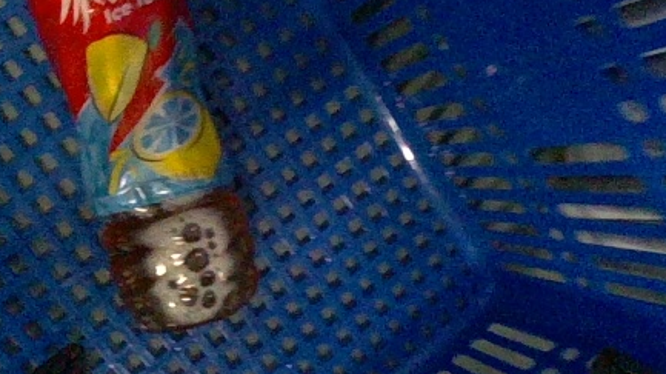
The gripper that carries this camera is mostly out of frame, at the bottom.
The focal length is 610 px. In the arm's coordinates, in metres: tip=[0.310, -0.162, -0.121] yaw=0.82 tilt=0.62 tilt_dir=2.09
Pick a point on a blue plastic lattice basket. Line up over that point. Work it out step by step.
Blue plastic lattice basket: at (652, 85)
Spot straight below the gripper: (220, 307)
Error right in the picture ≈ 0.122 m
Error up in the picture ≈ 0.076 m
Picture right, in the arm's axes = (cos(yaw), sin(yaw)) = (cos(0.82), sin(0.82)) = (0.682, 0.731)
Picture up, in the arm's axes = (-sin(yaw), cos(yaw)) = (-0.731, 0.682)
Move = error right × picture right + error up × picture up = 0.122 × (0.682, 0.731) + 0.076 × (-0.731, 0.682) = (0.028, 0.141) m
Target = tip + move = (0.310, -0.162) + (0.028, 0.141) = (0.338, -0.021) m
Distance to move = √(0.028² + 0.141²) = 0.144 m
Lined up before moving (within 0.02 m)? 0.144 ≥ 0.02, so no
